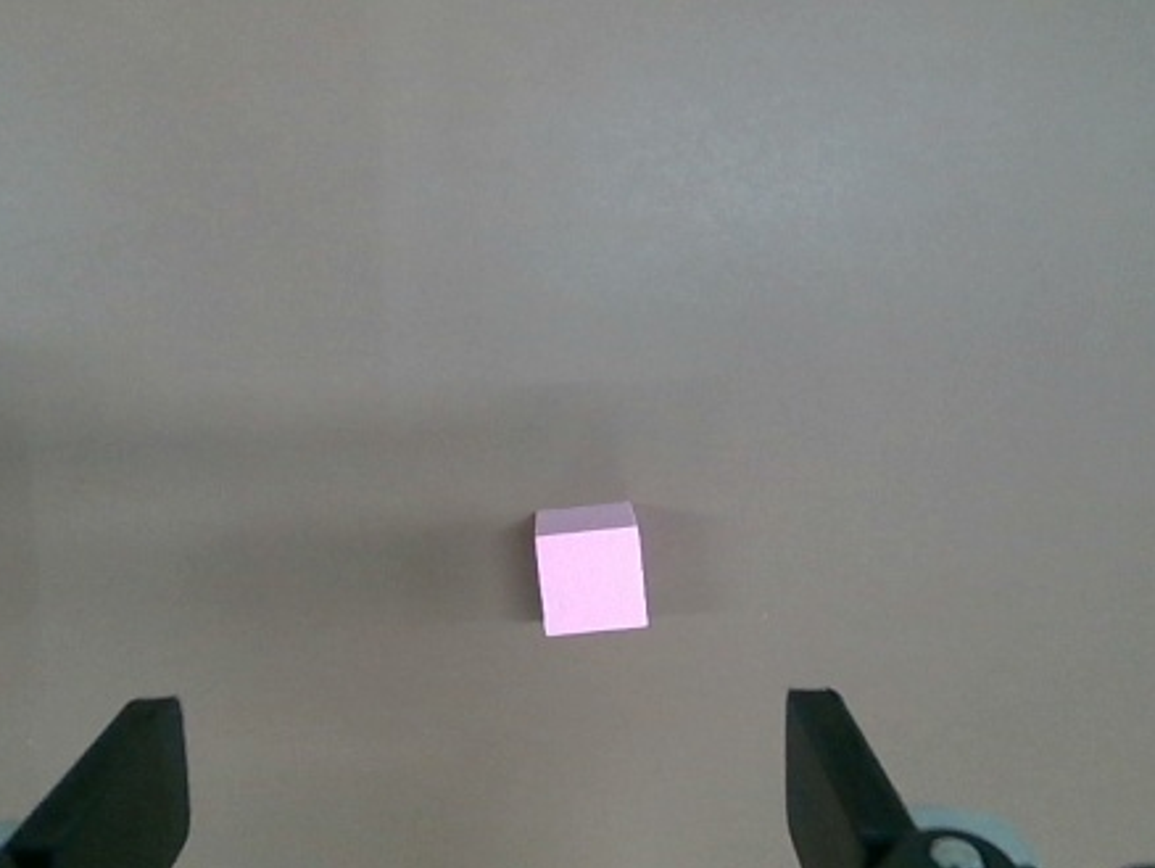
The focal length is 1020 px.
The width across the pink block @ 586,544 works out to 6.0 centimetres.
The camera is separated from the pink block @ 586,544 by 59.3 centimetres.
